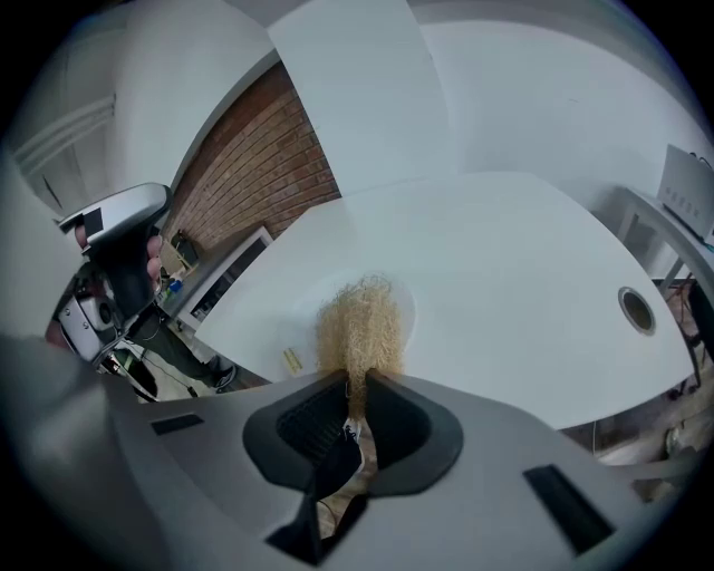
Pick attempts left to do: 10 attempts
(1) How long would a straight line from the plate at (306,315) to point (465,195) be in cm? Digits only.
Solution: 39.1
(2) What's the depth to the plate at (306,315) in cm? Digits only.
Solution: 21.2
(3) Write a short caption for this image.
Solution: Gripper at work over a white table
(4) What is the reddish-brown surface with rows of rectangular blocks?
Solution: A brick wall
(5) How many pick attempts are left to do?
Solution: There are 10 attempts left to do.
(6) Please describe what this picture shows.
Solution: A fisheye view from a gripper shows its dark fingers at a bundle of frizzy, straw-coloured strands over a white table, with a hand holding another device at the left and a brick wall behind.
